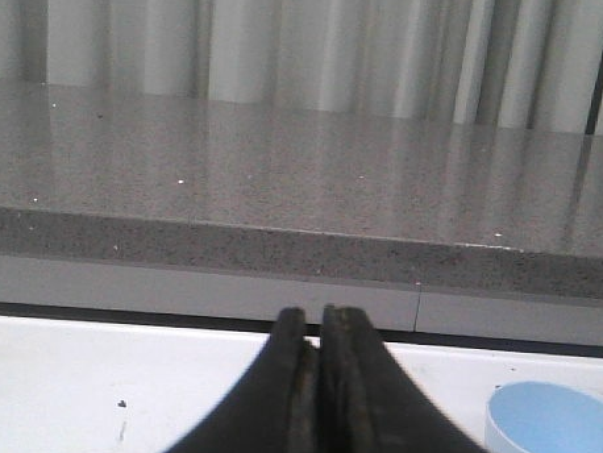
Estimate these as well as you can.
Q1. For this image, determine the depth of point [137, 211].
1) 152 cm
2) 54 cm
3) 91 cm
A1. 2

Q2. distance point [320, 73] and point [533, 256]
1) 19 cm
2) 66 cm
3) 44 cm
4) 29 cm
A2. 2

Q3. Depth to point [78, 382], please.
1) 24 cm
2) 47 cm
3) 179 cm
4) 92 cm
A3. 2

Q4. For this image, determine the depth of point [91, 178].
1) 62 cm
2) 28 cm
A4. 1

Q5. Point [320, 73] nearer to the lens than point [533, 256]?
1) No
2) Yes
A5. 1

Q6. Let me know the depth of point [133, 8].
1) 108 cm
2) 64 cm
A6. 1

